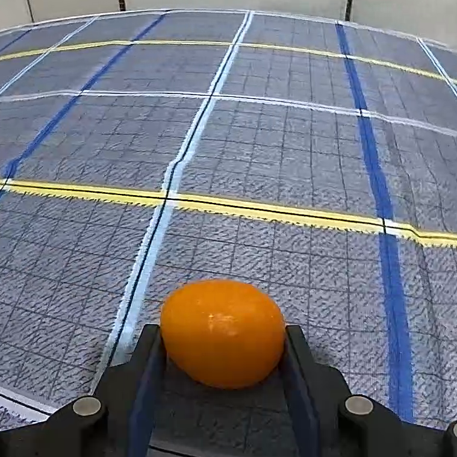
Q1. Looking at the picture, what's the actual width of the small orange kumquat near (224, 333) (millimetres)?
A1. 36 millimetres

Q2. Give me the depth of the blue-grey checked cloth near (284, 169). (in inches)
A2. 7.5 inches

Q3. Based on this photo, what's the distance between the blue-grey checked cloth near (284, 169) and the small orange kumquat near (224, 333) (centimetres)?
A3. 11.5 centimetres

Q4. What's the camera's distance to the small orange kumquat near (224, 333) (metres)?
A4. 0.099 metres

